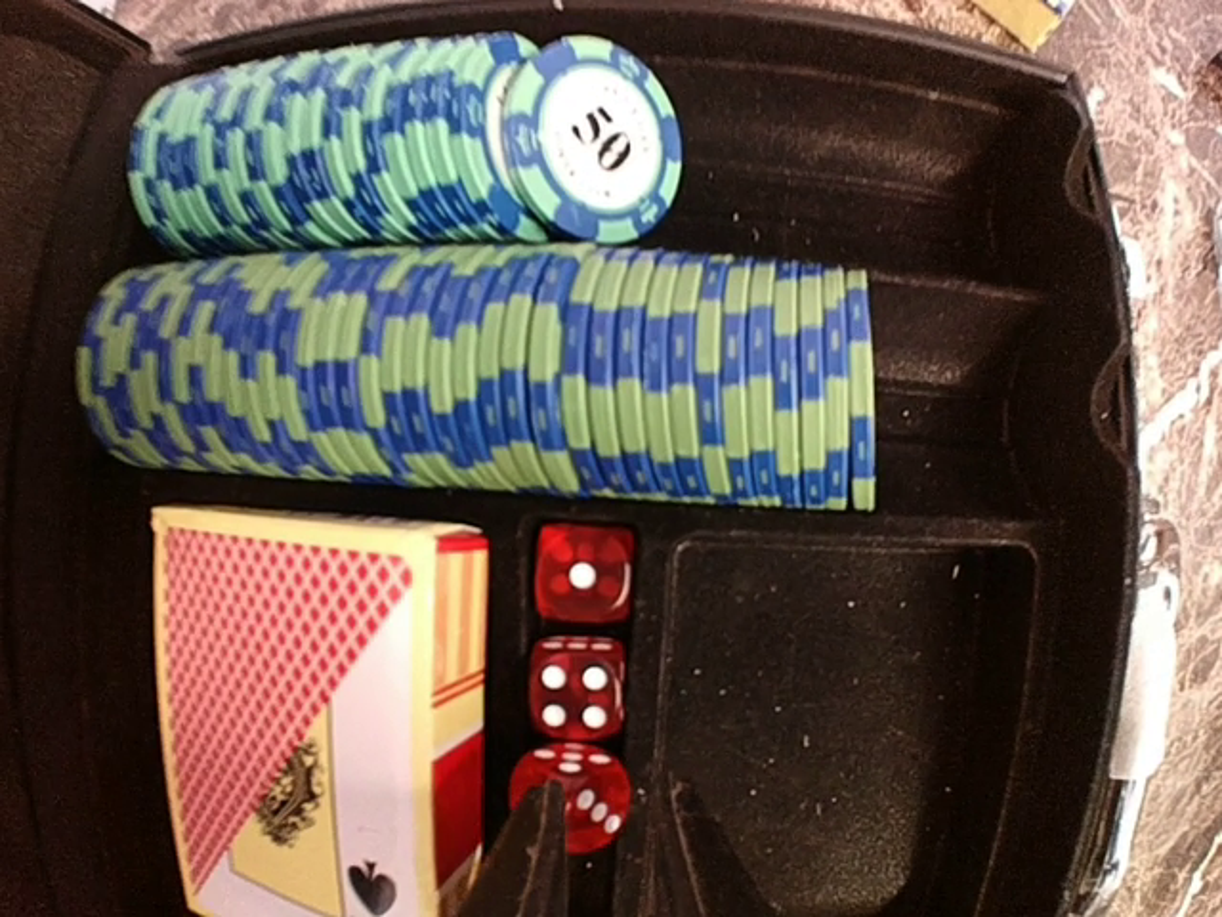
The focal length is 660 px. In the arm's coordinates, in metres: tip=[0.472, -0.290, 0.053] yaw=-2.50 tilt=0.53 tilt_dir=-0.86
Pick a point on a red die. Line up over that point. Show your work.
Red die: pixel (596, 784)
Where the gripper would land: (613, 773)
Gap right in the image ~ -0.003 m
Gap up in the image ~ 0.000 m
Image right, in the arm's axes = (cos(yaw), sin(yaw)) = (cos(-2.50), sin(-2.50)) = (-0.801, -0.598)
Image up, in the arm's axes = (-sin(yaw), cos(yaw)) = (0.598, -0.801)
Move = gap right * image right + gap up * image up = -0.003 * (-0.801, -0.598) + 0.000 * (0.598, -0.801) = (0.002, 0.002) m
Target = tip + move = (0.472, -0.290) + (0.002, 0.002) = (0.474, -0.288) m
Distance to move = sqrt(0.002**2 + 0.002**2) = 0.003 m
Lined up already (within 0.02 m)? 0.003 < 0.02, so yes
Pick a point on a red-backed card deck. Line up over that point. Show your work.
Red-backed card deck: pixel (319, 639)
Where the gripper would land: (613, 773)
Gap right in the image ~ -0.045 m
Gap up in the image ~ 0.026 m
Image right, in the arm's axes = (cos(yaw), sin(yaw)) = (cos(-2.50), sin(-2.50)) = (-0.801, -0.598)
Image up, in the arm's axes = (-sin(yaw), cos(yaw)) = (0.598, -0.801)
Move = gap right * image right + gap up * image up = -0.045 * (-0.801, -0.598) + 0.026 * (0.598, -0.801) = (0.052, 0.006) m
Target = tip + move = (0.472, -0.290) + (0.052, 0.006) = (0.524, -0.284) m
Distance to move = sqrt(0.052**2 + 0.006**2) = 0.052 m
Lined up already (within 0.02 m)? 0.052 >= 0.02, so no
